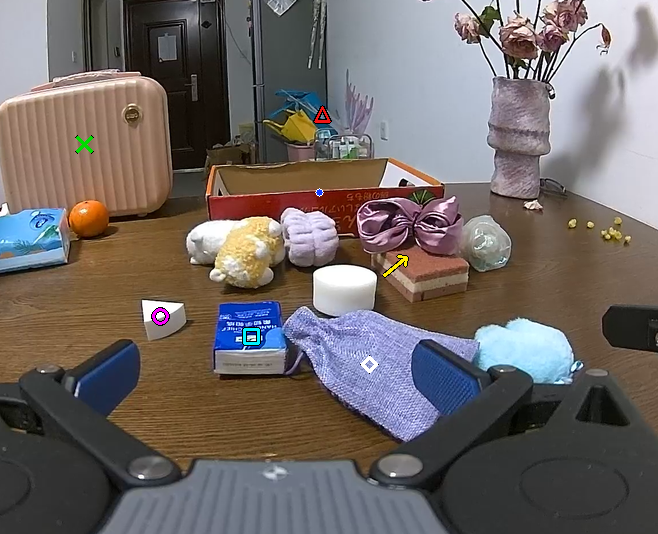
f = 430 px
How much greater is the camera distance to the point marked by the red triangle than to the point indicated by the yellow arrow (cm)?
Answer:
by 222.4 cm
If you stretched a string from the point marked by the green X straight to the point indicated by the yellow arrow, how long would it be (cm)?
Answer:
Just about 53.5 cm.
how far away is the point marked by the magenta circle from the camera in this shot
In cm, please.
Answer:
The depth is 35.7 cm.
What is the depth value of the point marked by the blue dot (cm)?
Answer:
Looks like 56.0 cm.
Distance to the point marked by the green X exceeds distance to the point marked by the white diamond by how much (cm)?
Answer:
31.8 cm behind.
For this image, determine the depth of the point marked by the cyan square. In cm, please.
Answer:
Approximately 32.0 cm.
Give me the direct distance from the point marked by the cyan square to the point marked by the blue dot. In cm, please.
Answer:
My estimate is 28.7 cm.
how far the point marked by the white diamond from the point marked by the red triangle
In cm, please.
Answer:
The distance is about 262.5 cm.
